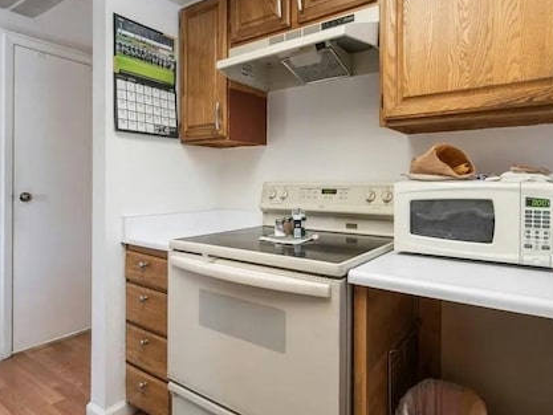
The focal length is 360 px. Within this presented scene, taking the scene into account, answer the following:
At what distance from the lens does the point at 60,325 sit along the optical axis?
2757 millimetres

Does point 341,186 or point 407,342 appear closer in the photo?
point 407,342

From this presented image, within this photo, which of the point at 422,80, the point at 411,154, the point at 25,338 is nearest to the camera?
the point at 422,80

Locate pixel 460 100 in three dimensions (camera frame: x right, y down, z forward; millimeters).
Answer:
(612, -357, 1148)

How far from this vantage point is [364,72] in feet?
5.43

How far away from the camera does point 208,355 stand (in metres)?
1.37

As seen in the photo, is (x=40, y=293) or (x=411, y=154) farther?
(x=40, y=293)

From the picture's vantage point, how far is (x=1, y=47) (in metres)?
2.37

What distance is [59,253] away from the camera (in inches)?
107

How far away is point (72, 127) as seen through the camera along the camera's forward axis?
8.99 feet

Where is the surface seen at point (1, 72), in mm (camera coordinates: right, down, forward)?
(-1764, -879, 2382)

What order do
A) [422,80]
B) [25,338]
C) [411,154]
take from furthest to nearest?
[25,338] > [411,154] > [422,80]

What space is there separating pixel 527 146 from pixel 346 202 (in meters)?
0.74

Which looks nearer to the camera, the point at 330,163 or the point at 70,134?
the point at 330,163

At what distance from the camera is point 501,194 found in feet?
3.45

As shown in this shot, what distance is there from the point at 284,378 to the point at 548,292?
767 mm

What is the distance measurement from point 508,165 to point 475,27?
1.83 ft

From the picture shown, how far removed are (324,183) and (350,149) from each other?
0.74 ft

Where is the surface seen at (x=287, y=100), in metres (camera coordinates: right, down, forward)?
(0.06, -0.61, 2.01)

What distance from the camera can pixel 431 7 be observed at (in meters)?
1.18

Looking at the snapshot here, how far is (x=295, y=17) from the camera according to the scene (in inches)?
60.6

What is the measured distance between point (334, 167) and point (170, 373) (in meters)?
1.18

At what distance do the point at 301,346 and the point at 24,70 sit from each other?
2599 mm
